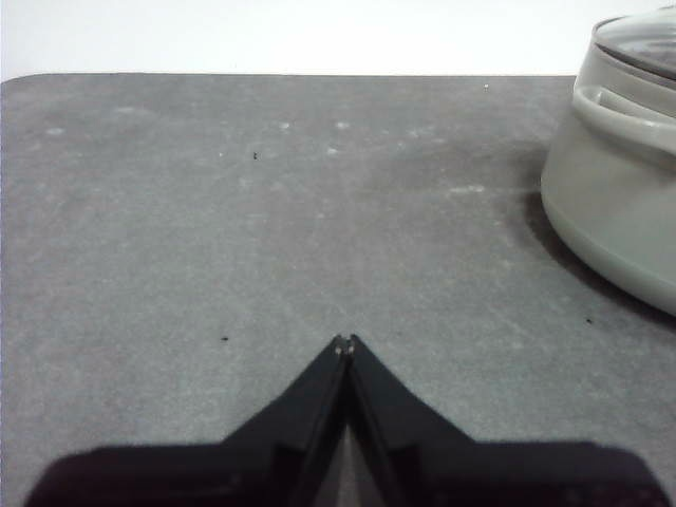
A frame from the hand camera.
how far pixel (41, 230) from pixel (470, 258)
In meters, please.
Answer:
roughly 0.316 m
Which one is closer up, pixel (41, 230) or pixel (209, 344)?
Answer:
pixel (209, 344)
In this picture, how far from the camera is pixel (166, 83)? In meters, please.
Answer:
roughly 0.655 m
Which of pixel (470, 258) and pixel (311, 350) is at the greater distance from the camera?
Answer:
pixel (470, 258)
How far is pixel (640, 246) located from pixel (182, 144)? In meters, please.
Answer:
roughly 0.417 m
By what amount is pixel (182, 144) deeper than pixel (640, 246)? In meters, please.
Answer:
roughly 0.224 m
